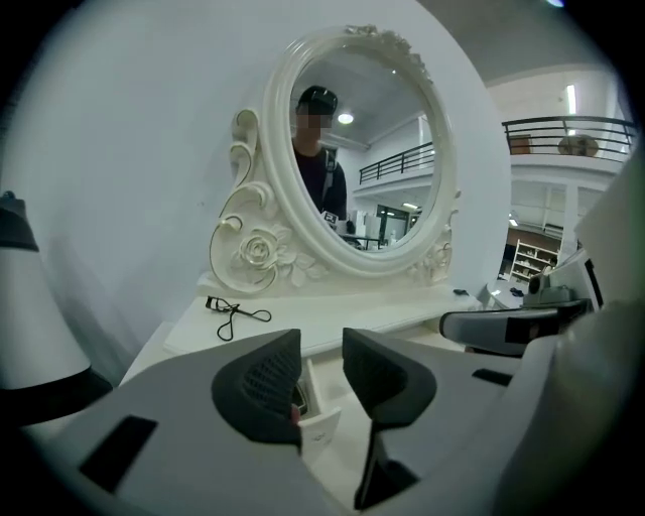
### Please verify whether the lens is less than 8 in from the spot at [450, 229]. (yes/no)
No.

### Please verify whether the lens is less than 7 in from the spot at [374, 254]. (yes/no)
No.

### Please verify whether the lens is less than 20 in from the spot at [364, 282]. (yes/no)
Yes.

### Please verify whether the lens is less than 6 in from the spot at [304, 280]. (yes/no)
No.

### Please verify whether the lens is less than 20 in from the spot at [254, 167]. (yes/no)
Yes.

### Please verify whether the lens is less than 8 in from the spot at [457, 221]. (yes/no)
No.

